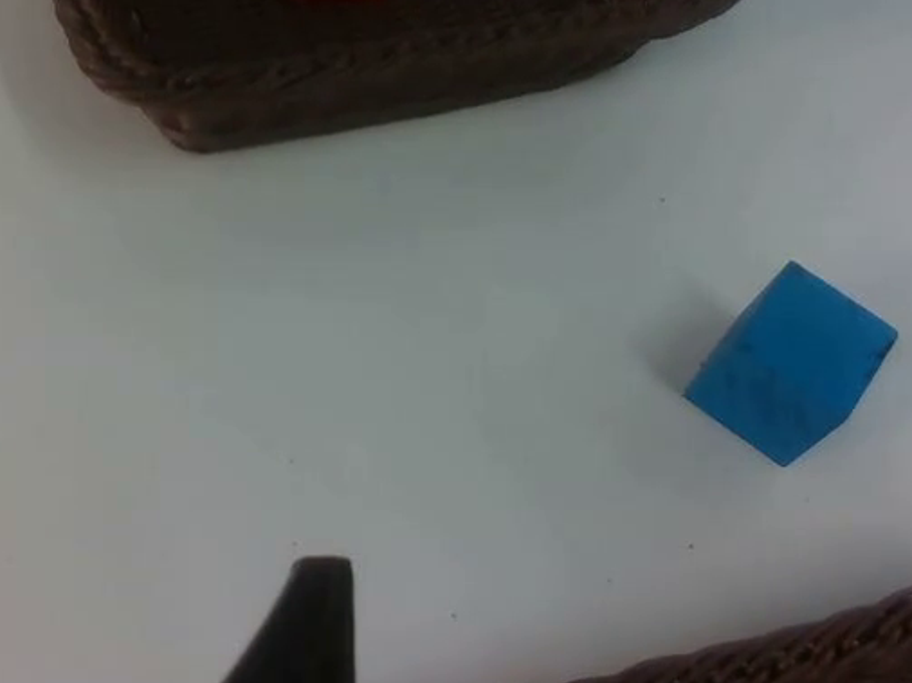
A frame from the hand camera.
From the image, the width of the blue cube is estimated at 53mm.
